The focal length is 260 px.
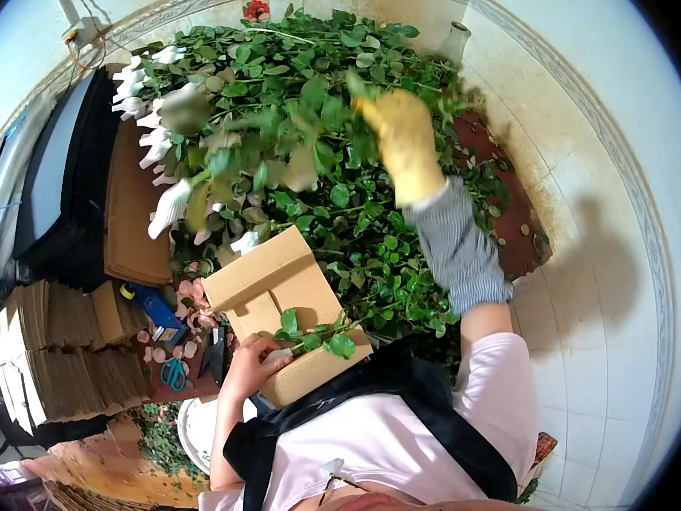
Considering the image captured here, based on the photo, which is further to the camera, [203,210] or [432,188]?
[432,188]

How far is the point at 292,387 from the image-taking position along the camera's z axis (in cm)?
41.7

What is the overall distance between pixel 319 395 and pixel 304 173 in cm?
41.4

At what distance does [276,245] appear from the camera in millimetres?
469

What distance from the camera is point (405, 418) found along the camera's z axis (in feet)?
0.73

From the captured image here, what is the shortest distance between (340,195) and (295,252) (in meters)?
0.20

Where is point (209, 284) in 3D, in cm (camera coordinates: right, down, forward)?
(-24.7, 5.5, 44.9)

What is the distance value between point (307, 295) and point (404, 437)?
33.9 centimetres

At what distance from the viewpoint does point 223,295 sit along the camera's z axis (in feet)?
1.43

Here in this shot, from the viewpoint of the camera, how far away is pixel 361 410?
258 millimetres

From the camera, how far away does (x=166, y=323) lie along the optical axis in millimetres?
534

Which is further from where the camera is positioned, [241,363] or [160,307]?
[160,307]

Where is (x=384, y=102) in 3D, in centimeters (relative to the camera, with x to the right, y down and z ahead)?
(6.3, -20.6, 30.8)

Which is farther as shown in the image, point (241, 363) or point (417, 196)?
point (241, 363)

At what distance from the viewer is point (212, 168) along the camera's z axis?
24.1 centimetres

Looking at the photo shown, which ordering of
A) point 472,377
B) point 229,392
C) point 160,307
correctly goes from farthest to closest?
point 160,307, point 229,392, point 472,377

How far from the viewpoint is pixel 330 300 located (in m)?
0.50

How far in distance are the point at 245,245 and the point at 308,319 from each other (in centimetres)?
23.1

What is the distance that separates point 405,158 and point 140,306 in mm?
675

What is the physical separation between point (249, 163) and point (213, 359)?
48.8 centimetres

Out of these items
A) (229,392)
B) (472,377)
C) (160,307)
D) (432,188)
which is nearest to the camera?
(472,377)

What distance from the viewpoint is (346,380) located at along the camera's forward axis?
1.583ft

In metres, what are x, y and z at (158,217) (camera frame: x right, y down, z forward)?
(-0.212, -0.044, 0.251)
